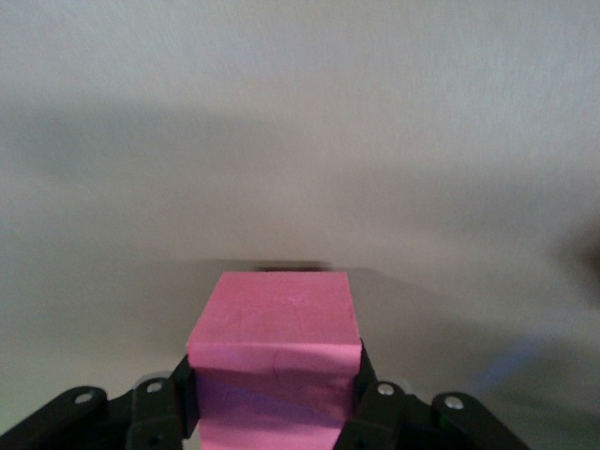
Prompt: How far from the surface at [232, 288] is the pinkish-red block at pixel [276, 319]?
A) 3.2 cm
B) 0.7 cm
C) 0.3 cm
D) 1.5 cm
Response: A

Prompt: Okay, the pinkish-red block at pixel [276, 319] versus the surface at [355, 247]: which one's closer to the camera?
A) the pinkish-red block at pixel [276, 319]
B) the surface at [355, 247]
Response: A

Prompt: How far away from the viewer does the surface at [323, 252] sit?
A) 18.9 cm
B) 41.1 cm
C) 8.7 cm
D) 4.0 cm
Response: A

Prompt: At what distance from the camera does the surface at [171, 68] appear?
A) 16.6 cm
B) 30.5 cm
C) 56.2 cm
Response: A

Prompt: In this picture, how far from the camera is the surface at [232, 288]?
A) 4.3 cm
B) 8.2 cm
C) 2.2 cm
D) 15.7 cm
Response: D

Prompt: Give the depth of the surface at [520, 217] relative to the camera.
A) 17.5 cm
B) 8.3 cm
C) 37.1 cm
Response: A

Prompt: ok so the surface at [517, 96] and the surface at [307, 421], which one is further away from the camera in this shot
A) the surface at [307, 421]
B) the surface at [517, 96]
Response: B

